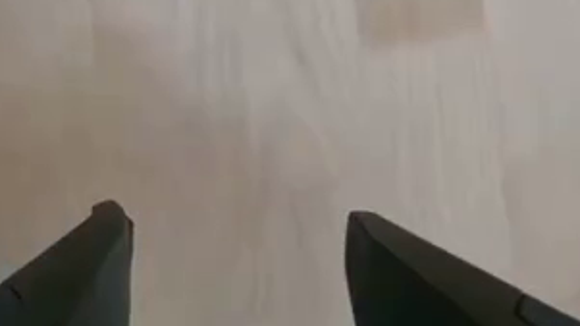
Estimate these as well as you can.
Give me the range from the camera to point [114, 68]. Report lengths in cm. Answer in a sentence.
Measured from the camera, point [114, 68] is 20.5 centimeters away.
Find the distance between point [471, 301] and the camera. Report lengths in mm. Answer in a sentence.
The distance between the lens and point [471, 301] is 78 millimeters.
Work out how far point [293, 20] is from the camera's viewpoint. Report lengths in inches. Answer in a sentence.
The camera sees point [293, 20] at a depth of 8.7 inches.
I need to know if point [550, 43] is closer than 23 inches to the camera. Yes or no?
yes
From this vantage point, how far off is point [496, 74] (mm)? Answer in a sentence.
In this image, the depth of point [496, 74] is roughly 243 millimeters.
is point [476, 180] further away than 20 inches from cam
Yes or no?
no
